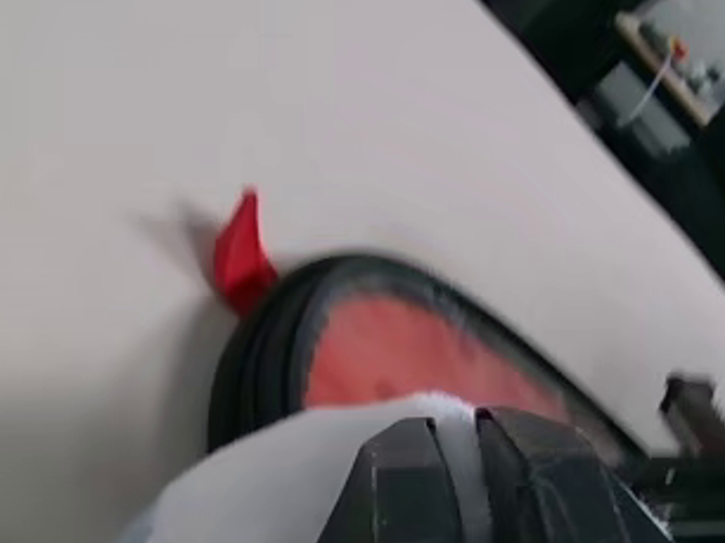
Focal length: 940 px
Give me the depth of the point at column 543, row 506. [centimeters] Reply in plain English.
In this image, the depth of the point at column 543, row 506 is roughly 7.3 cm.

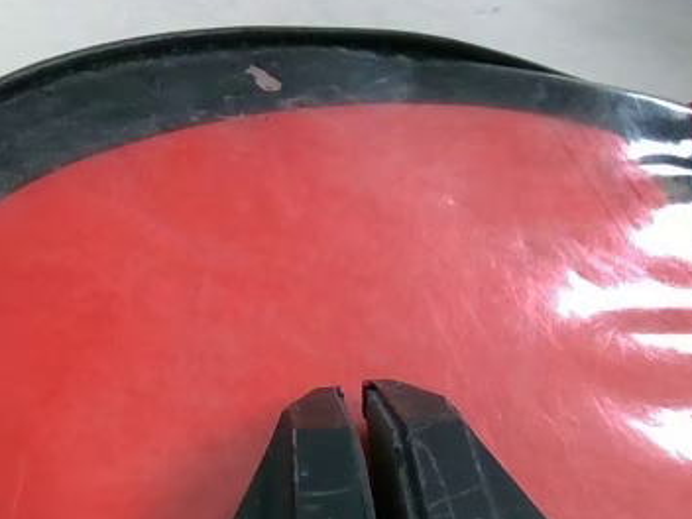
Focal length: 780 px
Give me the depth of the point at column 313, row 376. [centimeters] Reply in plain English.
In this image, the depth of the point at column 313, row 376 is roughly 11.1 cm.

